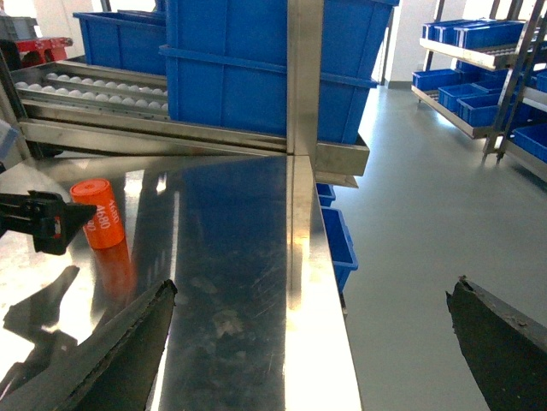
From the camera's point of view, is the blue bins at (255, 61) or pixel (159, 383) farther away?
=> It would be the blue bins at (255, 61).
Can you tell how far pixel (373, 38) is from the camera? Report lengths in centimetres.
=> I'd estimate 71.0cm.
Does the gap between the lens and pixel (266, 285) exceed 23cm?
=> Yes
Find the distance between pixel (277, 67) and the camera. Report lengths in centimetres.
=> Around 73.9cm.
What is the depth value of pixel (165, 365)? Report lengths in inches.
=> Somewhere near 12.2in.
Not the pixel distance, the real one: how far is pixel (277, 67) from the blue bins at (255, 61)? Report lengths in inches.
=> About 1.9in.
